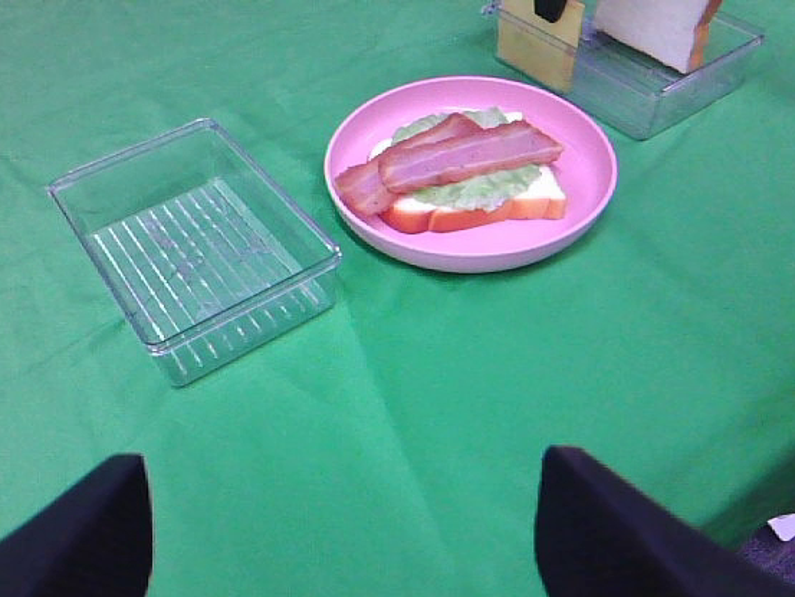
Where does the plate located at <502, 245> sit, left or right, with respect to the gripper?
right
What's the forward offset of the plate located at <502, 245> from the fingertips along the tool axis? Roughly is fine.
15 in
